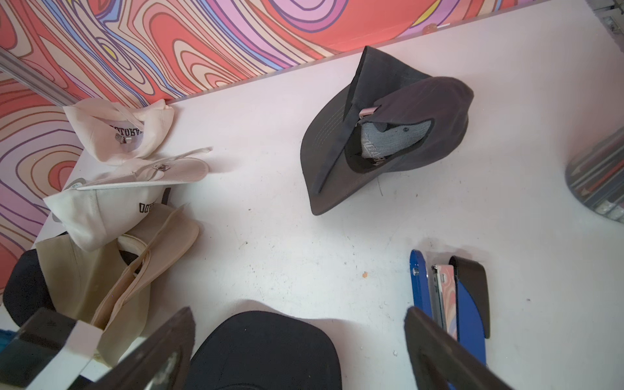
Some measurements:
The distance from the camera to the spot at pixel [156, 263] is 318 mm.
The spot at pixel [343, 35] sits 441 mm from the camera.
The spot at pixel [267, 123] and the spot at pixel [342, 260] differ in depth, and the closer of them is the spot at pixel [342, 260].
